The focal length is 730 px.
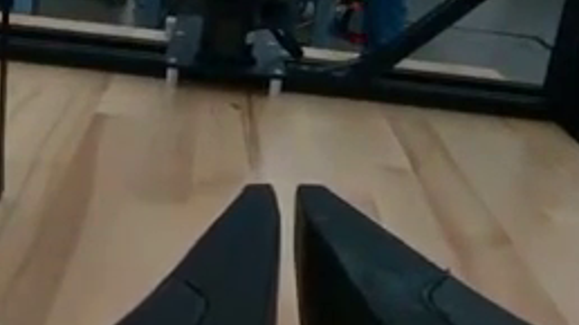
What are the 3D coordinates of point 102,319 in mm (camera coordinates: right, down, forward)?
(-100, 82, 386)

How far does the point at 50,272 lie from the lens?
1.362ft

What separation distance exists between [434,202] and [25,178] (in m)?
0.309

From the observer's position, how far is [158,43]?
79.6cm

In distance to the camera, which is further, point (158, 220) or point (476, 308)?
point (158, 220)

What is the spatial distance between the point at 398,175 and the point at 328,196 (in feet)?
1.696

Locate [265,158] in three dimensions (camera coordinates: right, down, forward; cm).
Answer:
(-2.1, -0.5, 60.6)

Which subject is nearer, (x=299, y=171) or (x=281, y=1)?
(x=299, y=171)

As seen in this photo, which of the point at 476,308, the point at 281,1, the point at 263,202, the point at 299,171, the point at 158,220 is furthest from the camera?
the point at 281,1

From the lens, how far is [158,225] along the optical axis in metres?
0.481

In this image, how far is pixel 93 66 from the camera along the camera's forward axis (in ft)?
2.447

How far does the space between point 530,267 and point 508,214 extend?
75 mm

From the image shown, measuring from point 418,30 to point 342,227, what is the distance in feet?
2.274

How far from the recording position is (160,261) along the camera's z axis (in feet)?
1.464

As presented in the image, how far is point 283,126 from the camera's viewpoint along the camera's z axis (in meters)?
0.676

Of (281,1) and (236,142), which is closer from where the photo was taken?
(236,142)

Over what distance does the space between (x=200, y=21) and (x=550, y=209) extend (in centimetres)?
40.4

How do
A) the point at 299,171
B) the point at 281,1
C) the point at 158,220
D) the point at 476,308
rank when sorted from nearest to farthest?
the point at 476,308, the point at 158,220, the point at 299,171, the point at 281,1

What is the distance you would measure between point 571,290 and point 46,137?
1.317 ft

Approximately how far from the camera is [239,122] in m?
0.671

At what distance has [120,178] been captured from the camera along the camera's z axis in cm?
53.3

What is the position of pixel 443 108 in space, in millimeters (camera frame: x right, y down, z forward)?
(162, -60, 794)

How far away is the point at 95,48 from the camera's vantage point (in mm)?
753
